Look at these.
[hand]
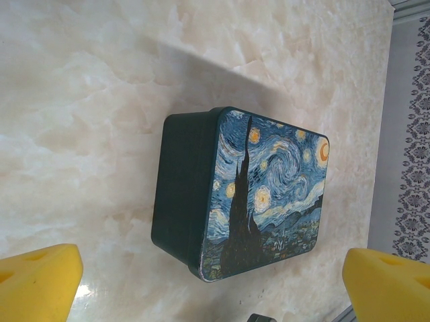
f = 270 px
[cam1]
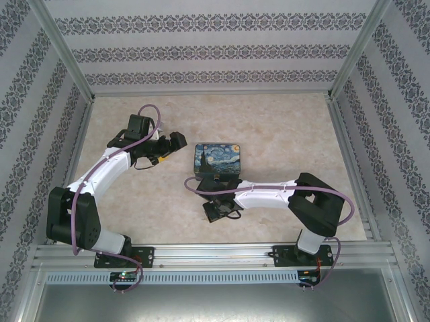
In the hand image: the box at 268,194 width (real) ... 12.7 cm
